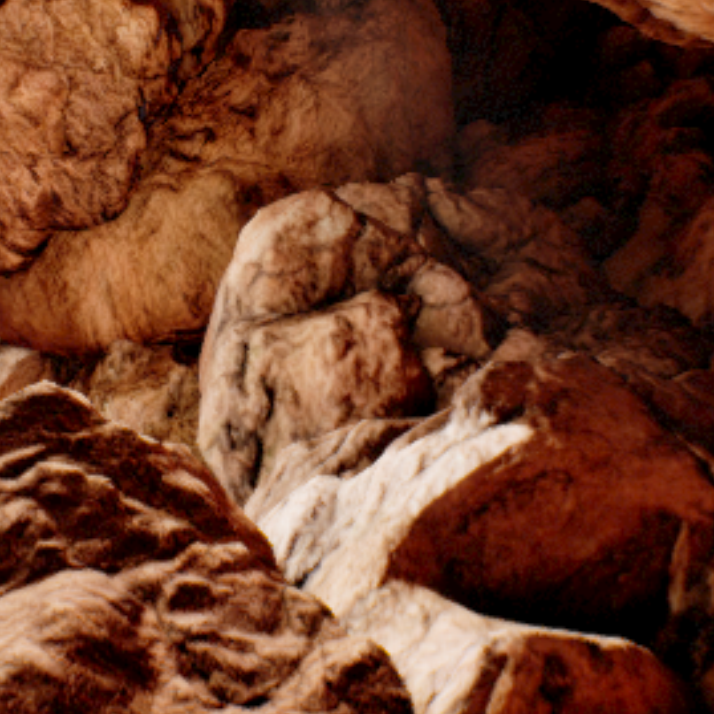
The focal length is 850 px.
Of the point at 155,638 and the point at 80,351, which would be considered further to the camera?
the point at 80,351

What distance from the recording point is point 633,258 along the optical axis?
3272 centimetres

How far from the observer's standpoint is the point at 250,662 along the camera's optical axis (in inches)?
532

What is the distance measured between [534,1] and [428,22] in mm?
4537

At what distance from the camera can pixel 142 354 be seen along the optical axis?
3479 cm

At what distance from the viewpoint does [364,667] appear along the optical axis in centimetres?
1311

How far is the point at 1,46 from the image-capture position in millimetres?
26509

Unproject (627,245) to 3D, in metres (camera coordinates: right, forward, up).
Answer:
(9.74, 33.13, 4.40)

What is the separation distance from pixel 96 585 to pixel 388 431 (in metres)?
7.49

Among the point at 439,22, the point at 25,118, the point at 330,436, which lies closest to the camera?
the point at 330,436

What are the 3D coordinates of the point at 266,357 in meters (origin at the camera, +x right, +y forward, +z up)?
(-2.77, 25.87, 0.13)

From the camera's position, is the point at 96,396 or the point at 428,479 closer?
the point at 428,479

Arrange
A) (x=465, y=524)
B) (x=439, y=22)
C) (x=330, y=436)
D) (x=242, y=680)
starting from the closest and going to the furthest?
(x=242, y=680)
(x=465, y=524)
(x=330, y=436)
(x=439, y=22)

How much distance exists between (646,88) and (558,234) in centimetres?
1168

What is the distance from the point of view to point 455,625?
526 inches

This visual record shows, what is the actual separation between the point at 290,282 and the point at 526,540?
14322mm

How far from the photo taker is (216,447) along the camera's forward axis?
25.1 m

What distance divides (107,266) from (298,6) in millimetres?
13925

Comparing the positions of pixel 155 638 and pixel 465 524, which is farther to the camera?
pixel 465 524

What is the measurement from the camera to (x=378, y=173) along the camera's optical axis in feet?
119

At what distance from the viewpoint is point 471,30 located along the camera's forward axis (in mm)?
36599

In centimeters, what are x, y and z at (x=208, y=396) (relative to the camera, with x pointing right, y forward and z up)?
(-454, 2598, -108)

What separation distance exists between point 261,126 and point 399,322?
12.1 meters
